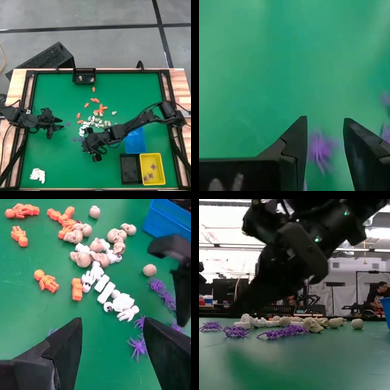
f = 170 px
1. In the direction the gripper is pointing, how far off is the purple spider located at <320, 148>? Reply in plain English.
0.8 in or so.
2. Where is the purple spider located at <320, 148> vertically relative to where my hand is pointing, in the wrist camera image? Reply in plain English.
It's 1.3 in down.
